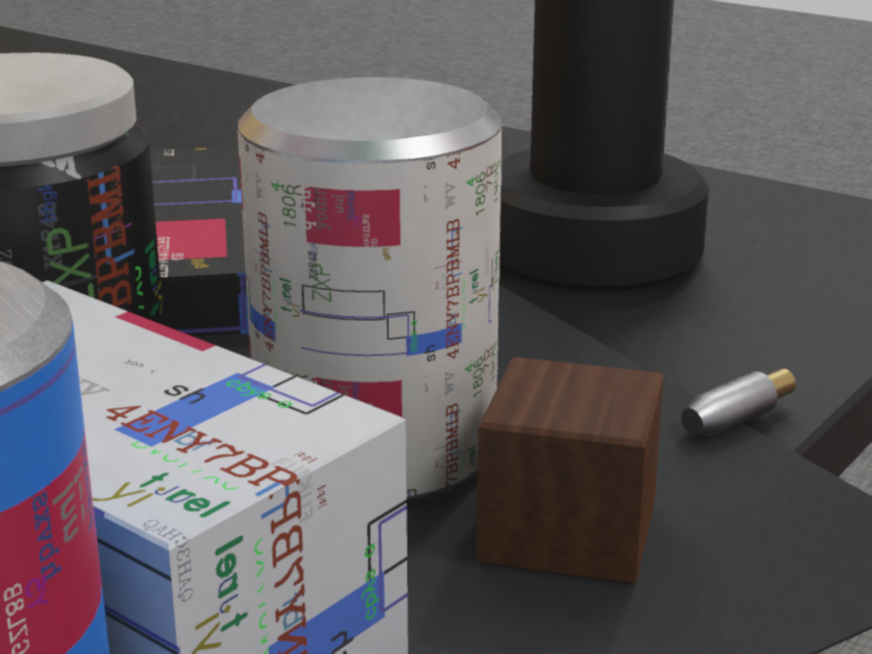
### Depth-wise, how much farther is the plug at pixel (736, 402) than the can at pixel (380, 254)?
7.2 cm

### Distance of pixel (414, 476) from camera < 21 cm? Yes or no?
no

### Which of pixel (215, 584) and pixel (452, 311) is at the greater distance from the camera?
pixel (452, 311)

